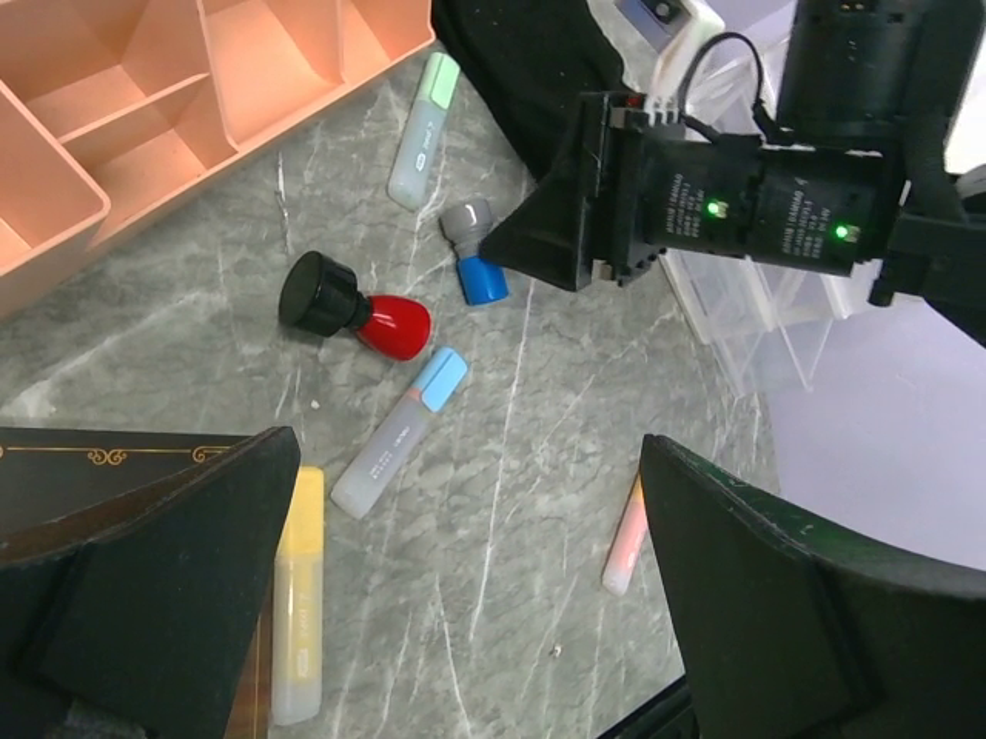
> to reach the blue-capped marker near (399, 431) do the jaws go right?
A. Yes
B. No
B
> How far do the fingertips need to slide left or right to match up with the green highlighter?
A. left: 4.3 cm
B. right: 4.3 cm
A
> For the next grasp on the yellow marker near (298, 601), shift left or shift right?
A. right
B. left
B
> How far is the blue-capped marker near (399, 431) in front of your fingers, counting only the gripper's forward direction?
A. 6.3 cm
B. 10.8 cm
B
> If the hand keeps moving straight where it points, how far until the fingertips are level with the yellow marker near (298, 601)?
1.5 cm
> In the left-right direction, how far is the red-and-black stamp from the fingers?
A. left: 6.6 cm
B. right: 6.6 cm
A
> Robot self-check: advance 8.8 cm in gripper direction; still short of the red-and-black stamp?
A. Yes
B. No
A
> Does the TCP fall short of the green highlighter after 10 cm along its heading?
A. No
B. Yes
B
